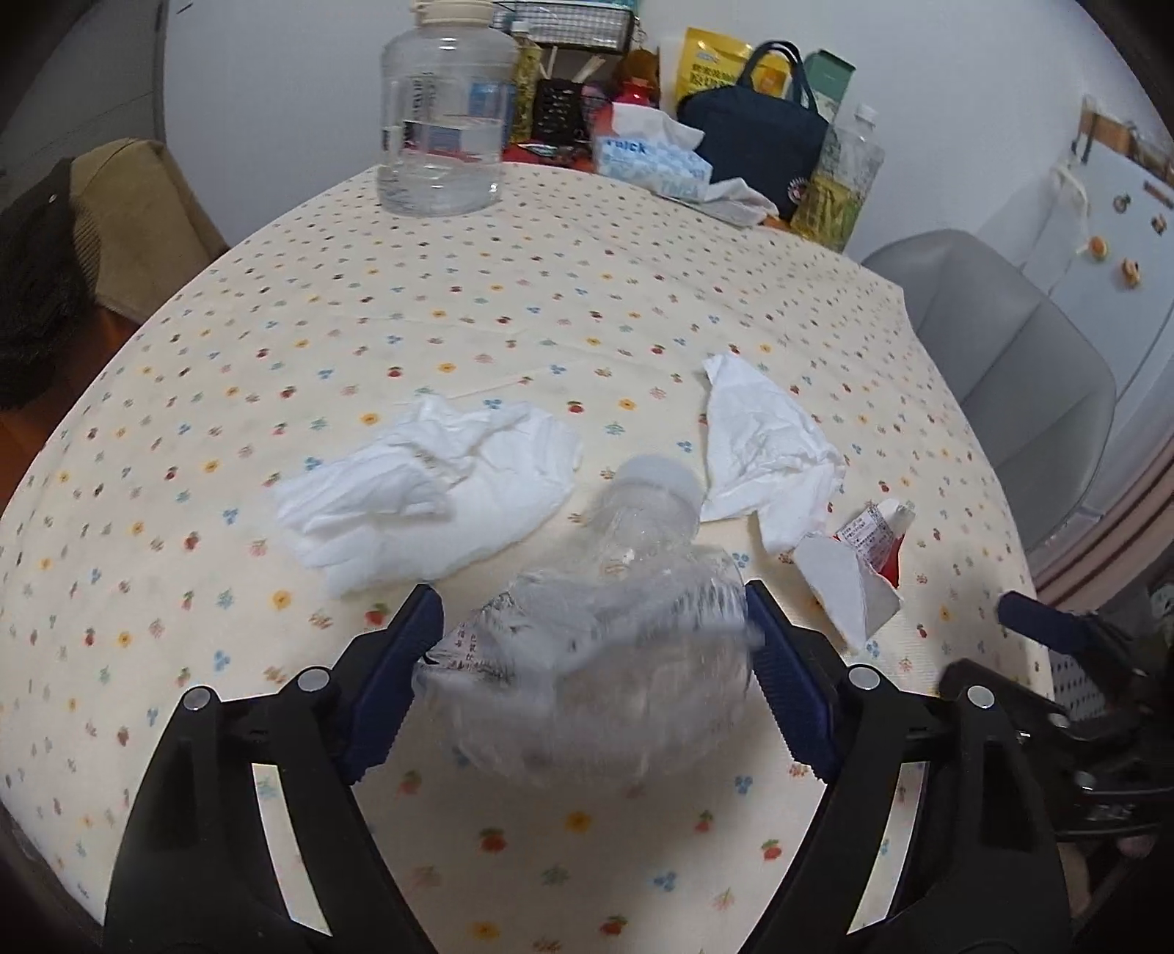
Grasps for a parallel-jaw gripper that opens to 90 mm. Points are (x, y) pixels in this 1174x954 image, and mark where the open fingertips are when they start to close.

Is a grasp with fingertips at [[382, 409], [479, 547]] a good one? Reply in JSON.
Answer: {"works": true}

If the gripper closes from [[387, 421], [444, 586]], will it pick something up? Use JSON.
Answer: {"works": true}

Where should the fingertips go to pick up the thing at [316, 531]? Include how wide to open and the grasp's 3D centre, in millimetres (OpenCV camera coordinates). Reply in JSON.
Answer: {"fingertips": [[387, 412], [485, 527]], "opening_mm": 69, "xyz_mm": [-58, -2, 162]}

